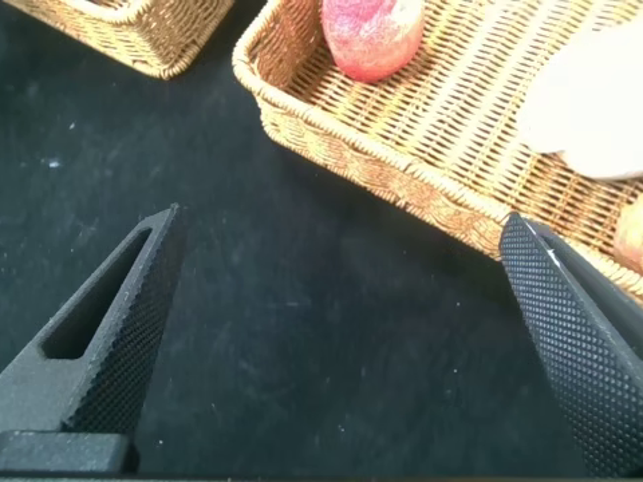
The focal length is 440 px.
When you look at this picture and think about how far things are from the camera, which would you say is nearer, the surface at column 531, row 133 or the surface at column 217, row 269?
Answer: The surface at column 531, row 133 is closer to the camera.
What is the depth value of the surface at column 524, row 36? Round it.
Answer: Roughly 31 centimetres.
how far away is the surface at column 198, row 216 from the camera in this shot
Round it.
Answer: Roughly 32 centimetres.
